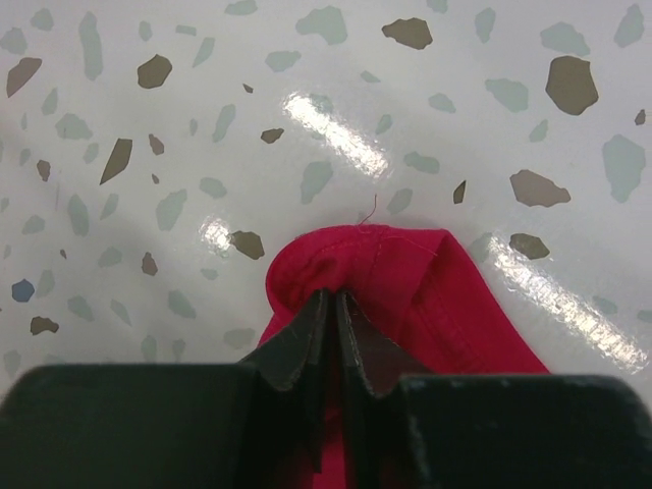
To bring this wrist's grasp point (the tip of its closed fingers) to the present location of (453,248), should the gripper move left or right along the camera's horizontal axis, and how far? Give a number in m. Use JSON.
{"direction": "right", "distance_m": 0.045}

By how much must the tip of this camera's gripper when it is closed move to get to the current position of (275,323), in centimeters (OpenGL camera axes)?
(-2.3, -1.2, -1.8)

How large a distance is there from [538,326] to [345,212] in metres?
0.084

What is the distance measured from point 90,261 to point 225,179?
0.085 metres

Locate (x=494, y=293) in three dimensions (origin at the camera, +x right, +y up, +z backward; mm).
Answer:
(60, -16, -150)

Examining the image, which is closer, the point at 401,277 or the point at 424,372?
the point at 424,372

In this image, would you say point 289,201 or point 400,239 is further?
point 289,201

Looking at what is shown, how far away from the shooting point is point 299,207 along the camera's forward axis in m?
0.168

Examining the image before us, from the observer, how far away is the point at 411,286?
149 millimetres

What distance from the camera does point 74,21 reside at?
192mm

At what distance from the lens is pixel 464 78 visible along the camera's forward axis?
0.149 m

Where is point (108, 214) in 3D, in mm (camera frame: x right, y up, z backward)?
(-109, 18, -193)

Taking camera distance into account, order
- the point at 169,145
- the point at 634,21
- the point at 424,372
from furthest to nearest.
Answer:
the point at 169,145 → the point at 634,21 → the point at 424,372

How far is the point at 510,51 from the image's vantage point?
14.4cm

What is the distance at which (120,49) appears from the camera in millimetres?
186

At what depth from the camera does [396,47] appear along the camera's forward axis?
0.506 ft

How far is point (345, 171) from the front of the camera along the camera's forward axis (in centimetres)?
16.2

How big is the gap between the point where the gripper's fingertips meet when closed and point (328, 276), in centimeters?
0.9

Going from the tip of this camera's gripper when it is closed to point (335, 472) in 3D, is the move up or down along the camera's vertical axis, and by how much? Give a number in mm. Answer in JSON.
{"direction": "down", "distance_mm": 75}

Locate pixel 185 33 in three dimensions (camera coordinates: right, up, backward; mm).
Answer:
(-66, 97, -177)

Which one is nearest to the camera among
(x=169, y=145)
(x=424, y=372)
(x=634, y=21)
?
(x=424, y=372)

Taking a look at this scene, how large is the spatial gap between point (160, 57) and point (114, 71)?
0.085 ft

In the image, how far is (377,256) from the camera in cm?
15.0

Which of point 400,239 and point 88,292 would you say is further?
point 88,292

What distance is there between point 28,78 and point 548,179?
9.74 inches

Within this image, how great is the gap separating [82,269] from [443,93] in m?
0.187
